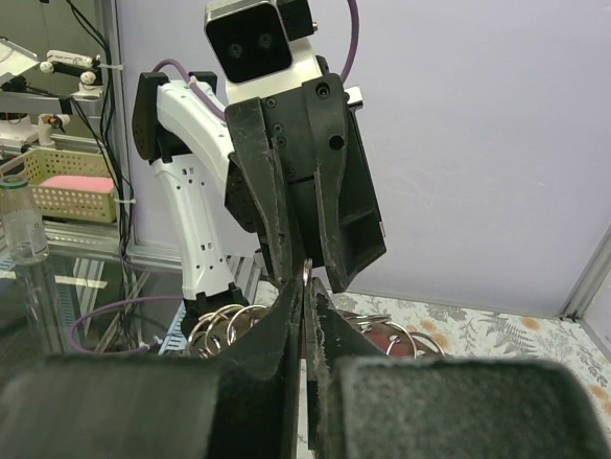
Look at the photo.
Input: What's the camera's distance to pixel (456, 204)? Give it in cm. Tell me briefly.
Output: The distance between the lens and pixel (456, 204) is 83.0 cm.
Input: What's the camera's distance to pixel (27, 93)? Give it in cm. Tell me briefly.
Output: The distance between the lens and pixel (27, 93) is 73.2 cm.
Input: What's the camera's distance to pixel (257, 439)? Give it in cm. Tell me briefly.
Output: The distance between the lens and pixel (257, 439) is 4.6 cm.
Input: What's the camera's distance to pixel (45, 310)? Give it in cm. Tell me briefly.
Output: The distance between the lens and pixel (45, 310) is 70.1 cm.
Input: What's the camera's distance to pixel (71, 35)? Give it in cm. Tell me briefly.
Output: The distance between the lens and pixel (71, 35) is 203.8 cm.
